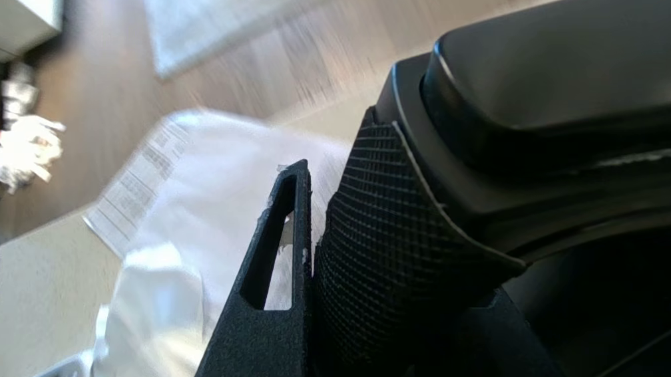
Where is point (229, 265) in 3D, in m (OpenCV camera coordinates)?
(-0.117, 0.084, 0.463)

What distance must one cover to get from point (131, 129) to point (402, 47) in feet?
3.748

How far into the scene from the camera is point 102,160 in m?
1.737

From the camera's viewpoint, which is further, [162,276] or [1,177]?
[1,177]

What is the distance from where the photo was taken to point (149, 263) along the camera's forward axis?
45.2 cm

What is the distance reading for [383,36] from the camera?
61.28 inches

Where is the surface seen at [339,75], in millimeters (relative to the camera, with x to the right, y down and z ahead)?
(11, -407, 1545)

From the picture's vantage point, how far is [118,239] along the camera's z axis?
517 mm

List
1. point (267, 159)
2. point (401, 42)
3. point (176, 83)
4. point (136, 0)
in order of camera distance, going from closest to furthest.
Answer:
1. point (267, 159)
2. point (401, 42)
3. point (176, 83)
4. point (136, 0)

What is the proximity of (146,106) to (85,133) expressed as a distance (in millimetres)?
332

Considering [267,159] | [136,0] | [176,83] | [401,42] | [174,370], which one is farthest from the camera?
[136,0]

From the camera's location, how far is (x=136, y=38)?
1981mm

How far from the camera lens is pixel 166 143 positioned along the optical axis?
1.780 feet

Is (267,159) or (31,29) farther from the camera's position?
(31,29)

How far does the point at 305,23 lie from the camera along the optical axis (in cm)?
170.7

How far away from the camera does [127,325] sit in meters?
0.426

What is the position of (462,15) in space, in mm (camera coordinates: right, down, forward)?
(424, -586, 1476)

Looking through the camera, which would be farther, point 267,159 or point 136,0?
point 136,0

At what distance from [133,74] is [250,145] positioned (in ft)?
5.486

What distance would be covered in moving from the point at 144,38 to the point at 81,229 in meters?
1.700

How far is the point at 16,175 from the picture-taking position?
1.832 metres

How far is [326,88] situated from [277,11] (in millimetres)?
505

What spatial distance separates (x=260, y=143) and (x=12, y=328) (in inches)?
16.03
